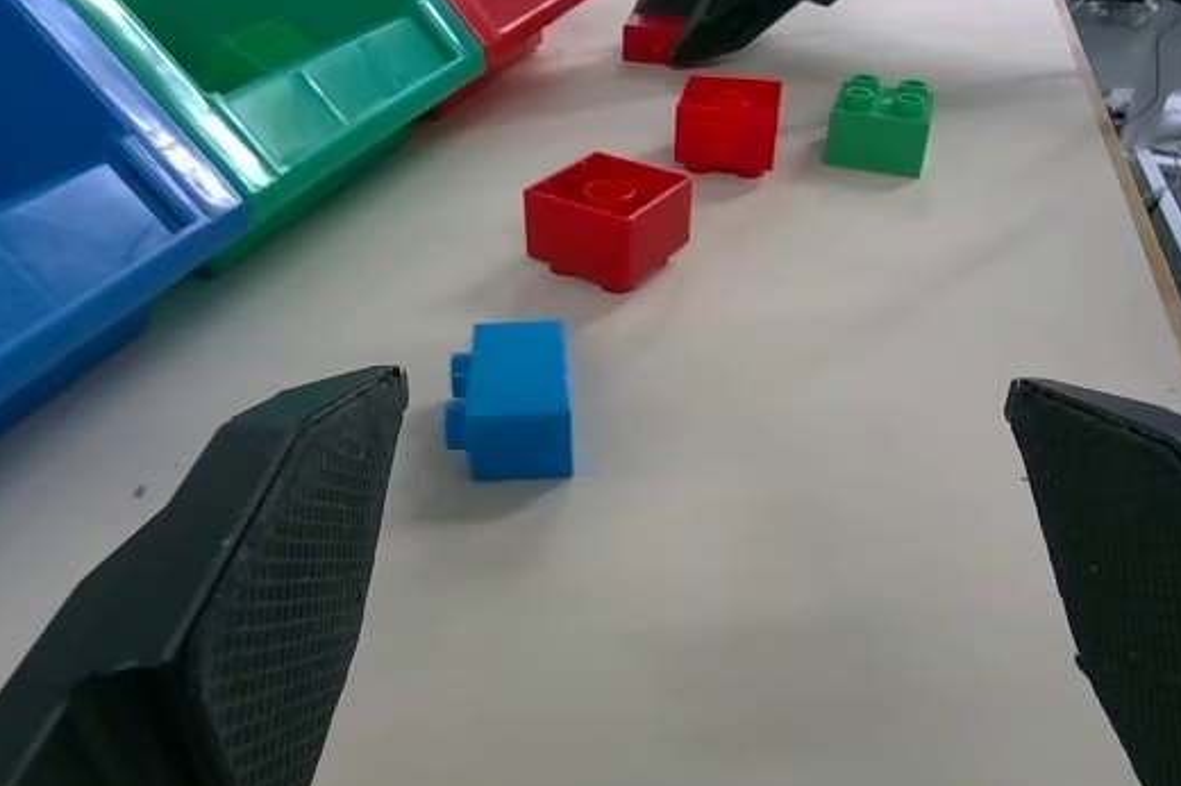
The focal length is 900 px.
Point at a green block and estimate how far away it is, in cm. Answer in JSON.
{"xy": [882, 121], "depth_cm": 28.9}
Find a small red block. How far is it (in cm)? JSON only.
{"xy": [650, 37], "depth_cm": 38.3}
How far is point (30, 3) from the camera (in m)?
0.18
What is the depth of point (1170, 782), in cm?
7.2
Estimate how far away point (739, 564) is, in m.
0.15
